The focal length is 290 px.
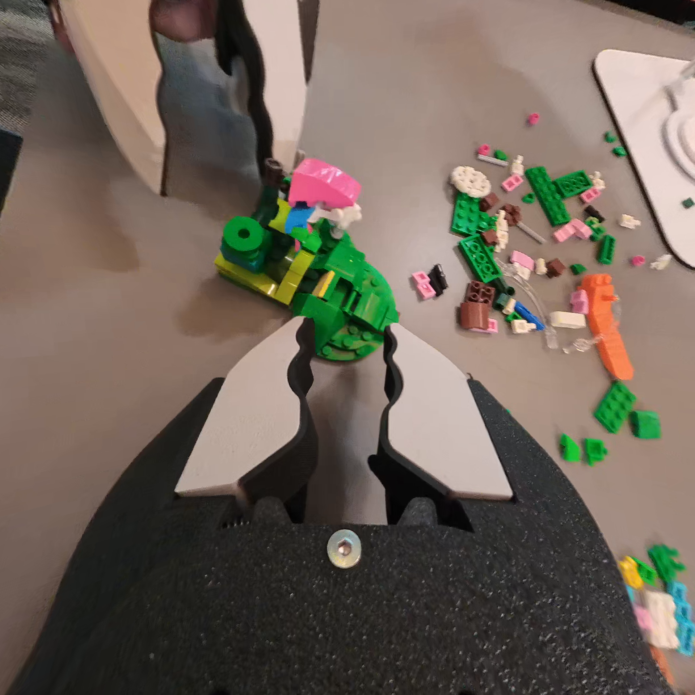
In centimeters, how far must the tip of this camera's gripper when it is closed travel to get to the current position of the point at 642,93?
37.5

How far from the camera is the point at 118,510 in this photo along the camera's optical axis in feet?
0.190

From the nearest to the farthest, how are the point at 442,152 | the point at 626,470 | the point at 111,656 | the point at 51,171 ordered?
the point at 111,656 < the point at 51,171 < the point at 626,470 < the point at 442,152

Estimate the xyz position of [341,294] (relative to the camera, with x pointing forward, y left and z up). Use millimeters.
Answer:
(146, 3, 27)

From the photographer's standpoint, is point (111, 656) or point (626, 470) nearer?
point (111, 656)

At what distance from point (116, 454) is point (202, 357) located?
55mm

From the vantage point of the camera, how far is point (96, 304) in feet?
0.464

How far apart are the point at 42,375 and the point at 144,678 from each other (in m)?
0.147

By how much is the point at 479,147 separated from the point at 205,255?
206 mm

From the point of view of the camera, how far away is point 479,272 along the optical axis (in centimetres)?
18.6

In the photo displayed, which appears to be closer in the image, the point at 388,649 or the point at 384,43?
the point at 388,649

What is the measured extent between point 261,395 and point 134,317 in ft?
0.336

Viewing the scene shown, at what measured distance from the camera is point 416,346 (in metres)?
0.107

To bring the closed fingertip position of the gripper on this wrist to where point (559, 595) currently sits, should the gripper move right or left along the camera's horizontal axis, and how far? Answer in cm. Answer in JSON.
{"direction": "right", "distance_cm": 3.4}

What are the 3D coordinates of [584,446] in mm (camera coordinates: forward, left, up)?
(178, -145, -60)

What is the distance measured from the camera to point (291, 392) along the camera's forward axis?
86 millimetres

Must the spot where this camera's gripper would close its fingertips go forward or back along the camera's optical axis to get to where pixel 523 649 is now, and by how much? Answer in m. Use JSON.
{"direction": "back", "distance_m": 0.104}

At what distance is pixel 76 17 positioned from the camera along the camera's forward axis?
0.093 metres

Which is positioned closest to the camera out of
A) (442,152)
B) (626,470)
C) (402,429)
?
(402,429)

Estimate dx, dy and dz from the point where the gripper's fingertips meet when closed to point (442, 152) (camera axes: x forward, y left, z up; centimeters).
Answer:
(6.6, -6.8, 13.0)

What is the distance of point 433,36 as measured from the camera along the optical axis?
0.236 meters

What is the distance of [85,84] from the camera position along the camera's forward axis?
0.543 feet

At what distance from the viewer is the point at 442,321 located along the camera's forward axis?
0.178 meters

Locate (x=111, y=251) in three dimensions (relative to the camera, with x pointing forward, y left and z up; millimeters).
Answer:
(148, 120, 49)

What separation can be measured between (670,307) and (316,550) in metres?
0.308

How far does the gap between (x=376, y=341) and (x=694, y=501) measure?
229 millimetres

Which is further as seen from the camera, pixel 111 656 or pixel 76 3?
pixel 76 3
